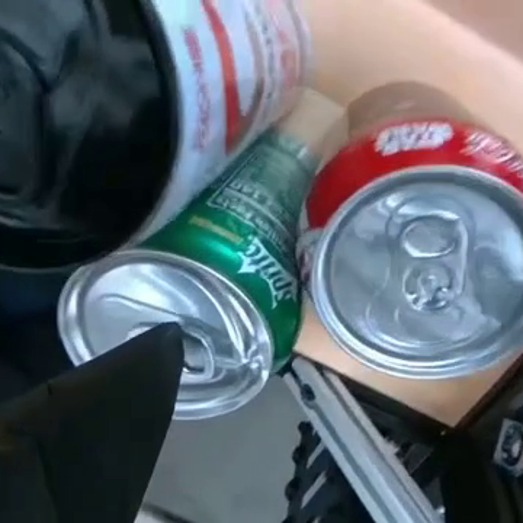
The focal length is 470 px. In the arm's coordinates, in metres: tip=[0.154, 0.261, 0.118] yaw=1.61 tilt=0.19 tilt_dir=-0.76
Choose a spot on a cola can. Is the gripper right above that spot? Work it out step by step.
Cola can: pixel (426, 252)
Spot straight below the gripper: (372, 319)
Gap right in the picture ≈ 0.012 m
Gap up in the picture ≈ 0.018 m
Picture right, in the arm's axes = (cos(yaw), sin(yaw)) = (cos(1.61), sin(1.61)) = (-0.039, 0.999)
Picture up, in the arm's axes = (-sin(yaw), cos(yaw)) = (-0.999, -0.039)
Move = gap right × picture right + gap up × picture up = 0.012 × (-0.039, 0.999) + 0.018 × (-0.999, -0.039) = (-0.018, 0.011) m
Target = tip + move = (0.154, 0.261) + (-0.018, 0.011) = (0.136, 0.272) m
Distance to move = √((-0.018)² + 0.011²) = 0.021 m
Lined up (within 0.02 m)? 0.021 ≥ 0.02, so no
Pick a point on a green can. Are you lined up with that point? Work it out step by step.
Green can: pixel (207, 278)
Spot straight below the gripper: (372, 319)
Gap right in the picture ≈ -0.041 m
Gap up in the picture ≈ 0.010 m
Picture right, in the arm's axes = (cos(yaw), sin(yaw)) = (cos(1.61), sin(1.61)) = (-0.039, 0.999)
Picture up, in the arm's axes = (-sin(yaw), cos(yaw)) = (-0.999, -0.039)
Move = gap right × picture right + gap up × picture up = -0.041 × (-0.039, 0.999) + 0.010 × (-0.999, -0.039) = (-0.008, -0.041) m
Target = tip + move = (0.154, 0.261) + (-0.008, -0.041) = (0.146, 0.220) m
Distance to move = √((-0.008)² + (-0.041)²) = 0.042 m
Lined up (within 0.02 m)? 0.042 ≥ 0.02, so no
